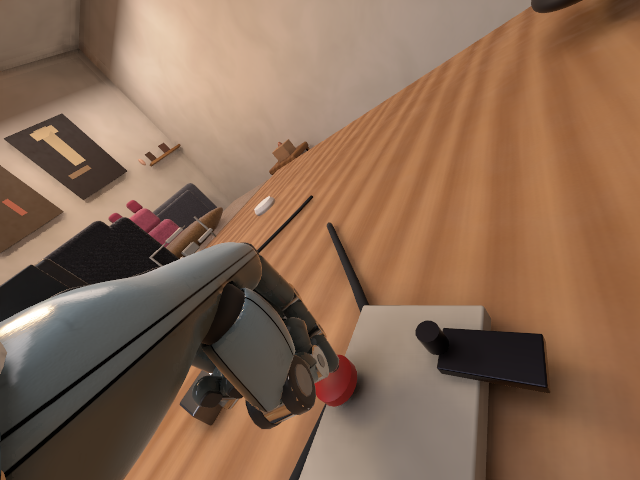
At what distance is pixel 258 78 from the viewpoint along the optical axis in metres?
2.41

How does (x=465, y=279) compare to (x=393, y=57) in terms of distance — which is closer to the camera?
(x=465, y=279)

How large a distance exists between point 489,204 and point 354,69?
216.4 centimetres

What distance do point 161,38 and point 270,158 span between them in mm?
1495

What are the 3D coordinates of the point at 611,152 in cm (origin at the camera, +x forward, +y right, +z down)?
(23.8, 26.8, -8.0)

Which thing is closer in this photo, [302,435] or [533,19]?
[302,435]

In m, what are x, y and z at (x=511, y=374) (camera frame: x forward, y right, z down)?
(0.143, 0.106, 0.074)

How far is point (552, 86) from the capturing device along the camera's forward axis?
0.38 meters

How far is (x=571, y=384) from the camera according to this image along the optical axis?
0.15 meters

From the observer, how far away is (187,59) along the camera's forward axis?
2585 mm

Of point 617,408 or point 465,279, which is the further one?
point 465,279

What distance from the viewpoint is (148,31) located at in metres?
2.54

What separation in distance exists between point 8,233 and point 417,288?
371.2 centimetres

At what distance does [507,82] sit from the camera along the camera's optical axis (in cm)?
47.6

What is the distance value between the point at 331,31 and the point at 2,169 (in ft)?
10.76

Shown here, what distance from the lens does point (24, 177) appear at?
2606 millimetres

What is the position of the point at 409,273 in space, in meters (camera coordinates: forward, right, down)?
(0.288, 0.099, 0.037)

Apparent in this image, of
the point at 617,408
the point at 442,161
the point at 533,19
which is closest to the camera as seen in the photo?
the point at 617,408

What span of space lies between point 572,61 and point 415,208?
0.33 m

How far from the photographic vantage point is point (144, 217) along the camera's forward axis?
7.512 ft

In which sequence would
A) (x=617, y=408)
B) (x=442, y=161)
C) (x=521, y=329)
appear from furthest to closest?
(x=442, y=161) → (x=521, y=329) → (x=617, y=408)

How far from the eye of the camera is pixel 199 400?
128mm

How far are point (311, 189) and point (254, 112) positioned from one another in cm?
233.5
